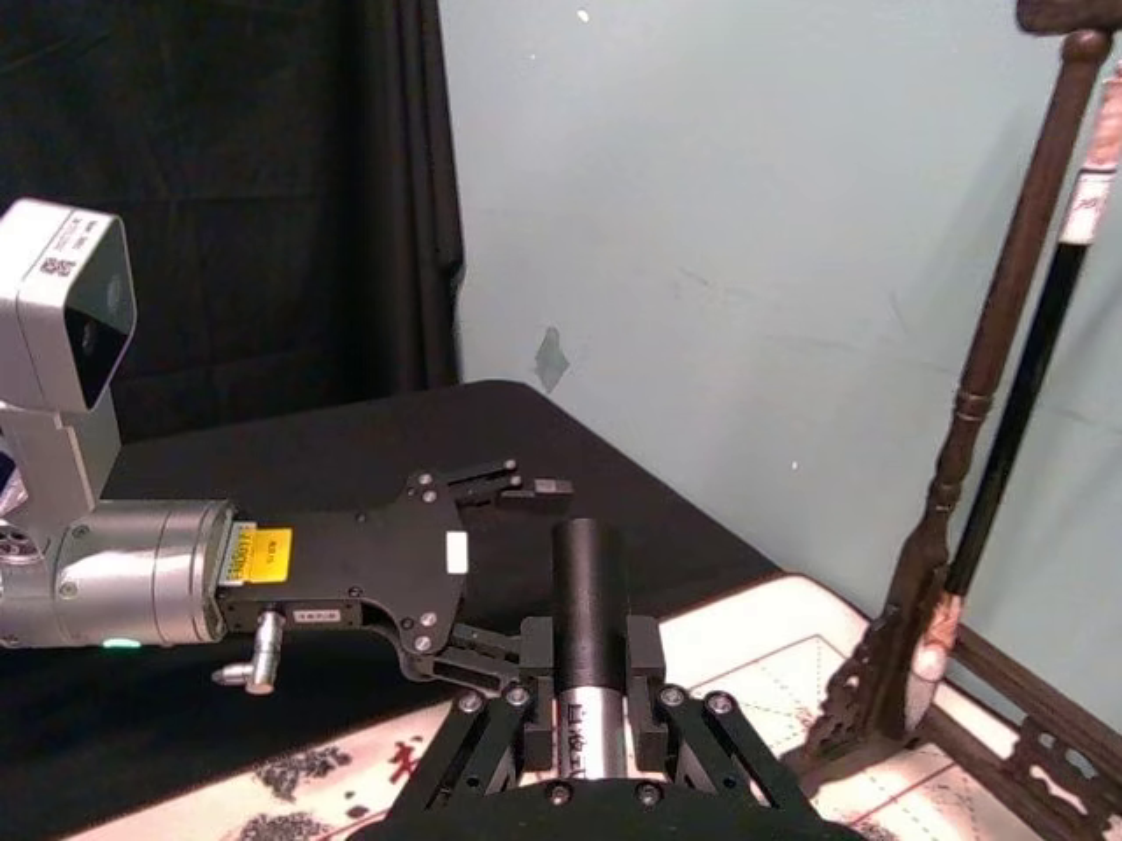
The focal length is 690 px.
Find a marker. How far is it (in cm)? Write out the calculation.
Position in the image: (588, 605)
Edge pixels: (554, 649), (626, 649)
Apparent span = 626 − 554 = 72 px
Physical span ≈ 1.7 cm
Distance = focal length × physical span ÷ apparent span = 690 × 1.7 ÷ 72 = 16.3 cm
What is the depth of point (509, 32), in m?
0.68
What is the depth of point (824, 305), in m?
0.43
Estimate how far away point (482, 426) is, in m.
0.70
